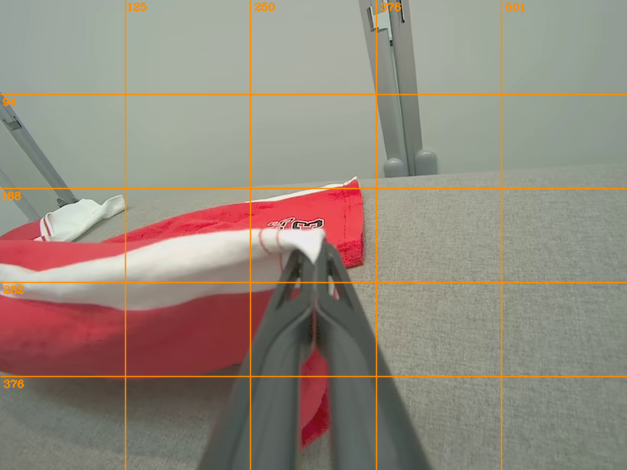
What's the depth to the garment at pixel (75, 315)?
14.5 cm

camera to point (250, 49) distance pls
61.3 cm

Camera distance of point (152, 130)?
78.4 cm

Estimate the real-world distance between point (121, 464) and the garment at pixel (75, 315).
11.4 cm

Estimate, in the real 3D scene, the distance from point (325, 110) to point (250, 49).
16.7 cm

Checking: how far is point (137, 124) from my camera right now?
78.5 cm

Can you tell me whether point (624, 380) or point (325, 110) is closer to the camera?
point (624, 380)

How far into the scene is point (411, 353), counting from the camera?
20.6 cm

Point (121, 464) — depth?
20.2 cm

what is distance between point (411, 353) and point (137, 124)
79.9 cm

